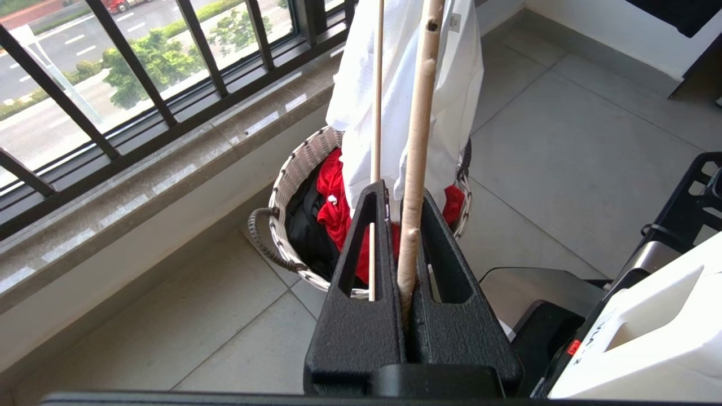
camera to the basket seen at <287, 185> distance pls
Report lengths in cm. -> 71.0
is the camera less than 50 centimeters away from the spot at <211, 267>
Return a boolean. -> false
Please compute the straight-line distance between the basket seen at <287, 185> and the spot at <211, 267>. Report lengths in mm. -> 390
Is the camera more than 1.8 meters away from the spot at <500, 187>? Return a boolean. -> false
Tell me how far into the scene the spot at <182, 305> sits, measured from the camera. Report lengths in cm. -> 89.7
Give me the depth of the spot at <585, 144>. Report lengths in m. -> 1.150
